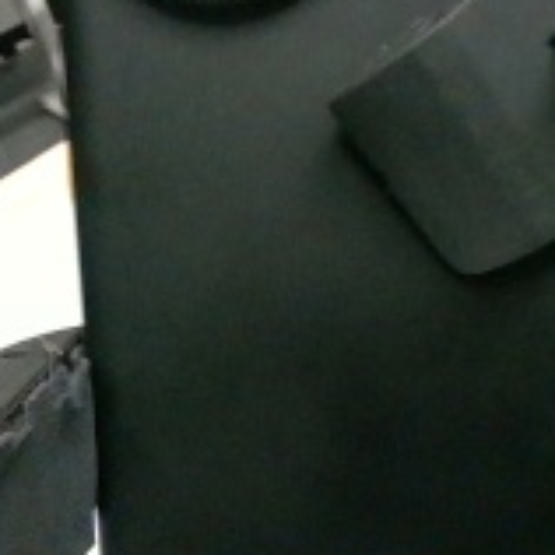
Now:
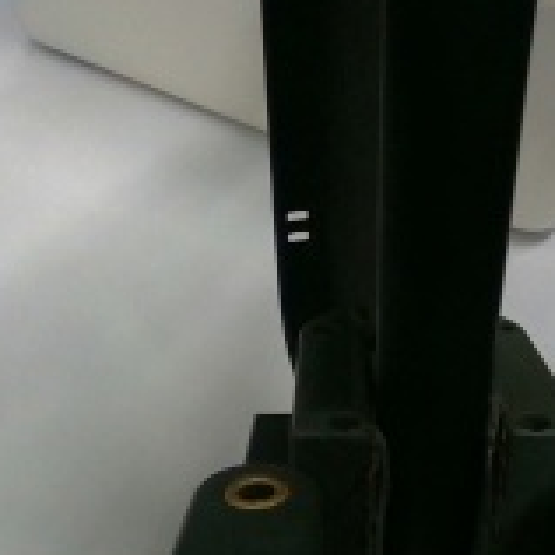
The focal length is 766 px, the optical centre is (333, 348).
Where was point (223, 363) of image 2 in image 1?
hidden
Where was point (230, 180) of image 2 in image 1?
hidden
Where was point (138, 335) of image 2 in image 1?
hidden
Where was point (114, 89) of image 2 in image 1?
hidden
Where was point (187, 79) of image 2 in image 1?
hidden
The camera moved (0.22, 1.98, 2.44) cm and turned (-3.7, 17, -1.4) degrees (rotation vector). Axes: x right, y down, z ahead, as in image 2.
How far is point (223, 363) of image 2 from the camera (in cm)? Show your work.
Same point in image 1: hidden, so can't triangulate
Depth ≈ 24.8 cm
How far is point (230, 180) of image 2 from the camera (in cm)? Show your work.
Same point in image 1: hidden, so can't triangulate
Depth ≈ 30.7 cm
